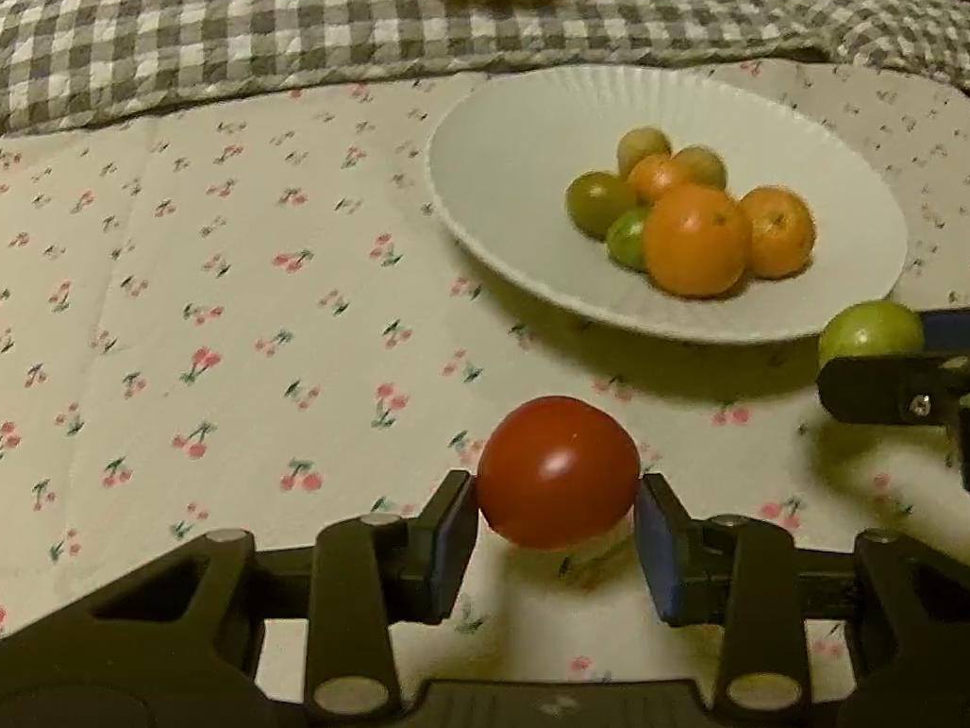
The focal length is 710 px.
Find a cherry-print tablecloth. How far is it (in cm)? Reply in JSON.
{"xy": [142, 331], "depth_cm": 24.9}
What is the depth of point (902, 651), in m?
0.06
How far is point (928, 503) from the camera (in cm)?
22.4
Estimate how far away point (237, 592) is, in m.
0.08
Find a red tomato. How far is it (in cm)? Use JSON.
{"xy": [560, 473], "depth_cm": 14.3}
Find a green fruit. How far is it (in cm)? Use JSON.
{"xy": [871, 331], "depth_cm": 18.3}
